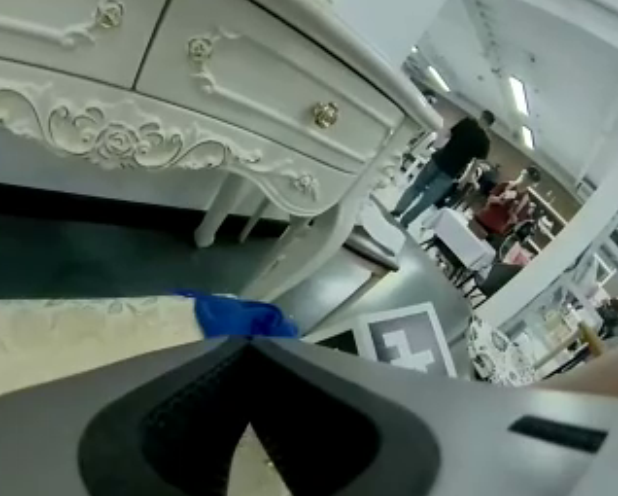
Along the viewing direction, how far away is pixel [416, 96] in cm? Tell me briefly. 37.0 cm.
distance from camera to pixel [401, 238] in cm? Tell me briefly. Roughly 93.2 cm.
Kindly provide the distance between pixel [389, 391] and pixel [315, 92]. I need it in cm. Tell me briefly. approx 30.8 cm
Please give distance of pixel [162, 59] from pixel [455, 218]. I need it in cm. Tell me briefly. It comes to 315.3 cm.
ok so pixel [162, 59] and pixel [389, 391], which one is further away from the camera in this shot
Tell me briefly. Pixel [162, 59] is more distant.
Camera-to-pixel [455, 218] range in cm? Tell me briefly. Looks like 291.0 cm.
